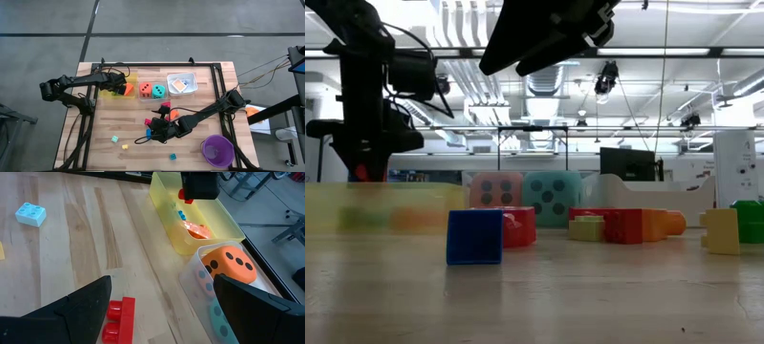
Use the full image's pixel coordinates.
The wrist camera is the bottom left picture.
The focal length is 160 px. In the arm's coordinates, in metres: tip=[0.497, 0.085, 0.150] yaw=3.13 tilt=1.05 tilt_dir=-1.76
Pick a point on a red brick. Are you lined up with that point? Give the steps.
Red brick: pixel (120, 319)
Where the gripper would land, going straight down: (131, 327)
Gap right in the picture ≈ -0.016 m
Gap up in the picture ≈ 0.009 m
Picture right, in the arm's axes = (cos(yaw), sin(yaw)) = (cos(3.13), sin(3.13)) = (-1.000, 0.012)
Picture up, in the arm's axes = (-sin(yaw), cos(yaw)) = (-0.012, -1.000)
Move = gap right × picture right + gap up × picture up = -0.016 × (-1.000, 0.012) + 0.009 × (-0.012, -1.000) = (0.016, -0.009) m
Target = tip + move = (0.497, 0.085) + (0.016, -0.009) = (0.513, 0.076) m
Distance to move = √(0.016² + (-0.009)²) = 0.018 m
Lined up (within 0.02 m)? 0.018 < 0.02, so yes
